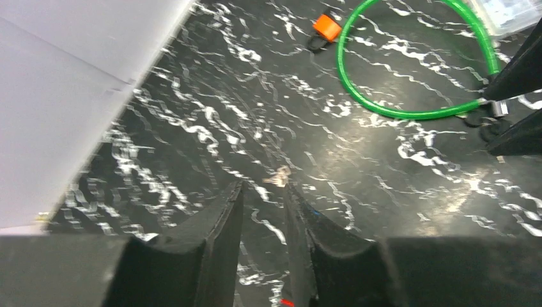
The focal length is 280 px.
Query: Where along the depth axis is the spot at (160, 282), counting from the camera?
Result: About 4.6 cm
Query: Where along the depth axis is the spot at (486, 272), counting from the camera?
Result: About 3.1 cm
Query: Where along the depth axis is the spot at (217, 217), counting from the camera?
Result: About 9.5 cm
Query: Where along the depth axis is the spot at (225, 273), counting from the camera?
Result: About 9.5 cm
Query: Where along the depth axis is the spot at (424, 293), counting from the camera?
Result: About 3.0 cm
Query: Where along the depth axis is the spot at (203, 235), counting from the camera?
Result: About 7.9 cm
